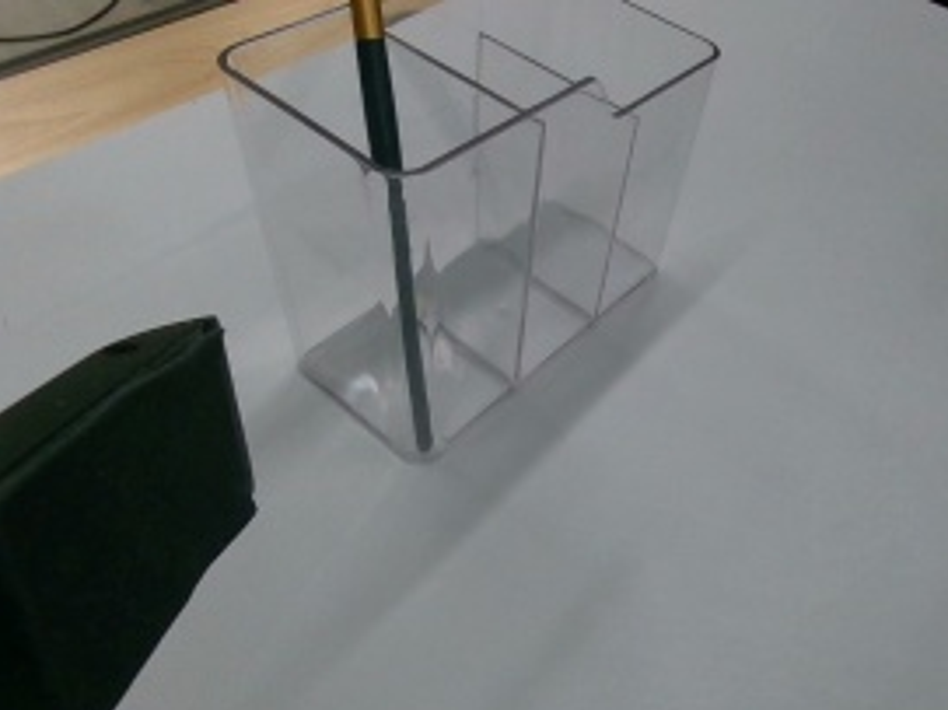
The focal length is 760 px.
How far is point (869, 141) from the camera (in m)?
0.363
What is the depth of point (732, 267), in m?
0.296
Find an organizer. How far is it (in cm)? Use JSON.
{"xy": [550, 166], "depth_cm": 18.1}
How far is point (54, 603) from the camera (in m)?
0.060
